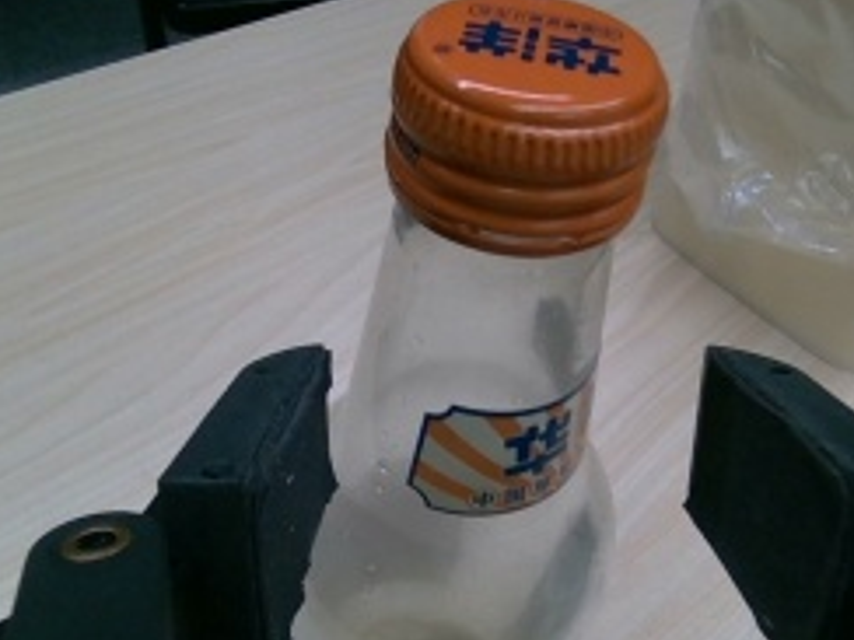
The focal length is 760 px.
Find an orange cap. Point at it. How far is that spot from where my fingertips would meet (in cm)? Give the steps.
Where the fingertips would meet: pixel (516, 418), depth: about 11.4 cm
Orange cap: pixel (530, 85), depth: about 7.1 cm
Forward = object depth - fingertip depth = 7.1 - 11.4 = -4.3 cm
Right of the fingertips: about -0.2 cm
Down from the fingertips: about -3.4 cm
Distance = sqrt(forward^2 + right^2 + down^2) = sqrt((-4.3)^2 + (-0.2)^2 + (-3.4)^2) = 5.5 cm
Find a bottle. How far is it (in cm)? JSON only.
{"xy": [463, 536], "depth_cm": 10.5}
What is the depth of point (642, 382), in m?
0.325
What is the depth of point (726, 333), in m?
0.349
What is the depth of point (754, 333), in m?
0.350
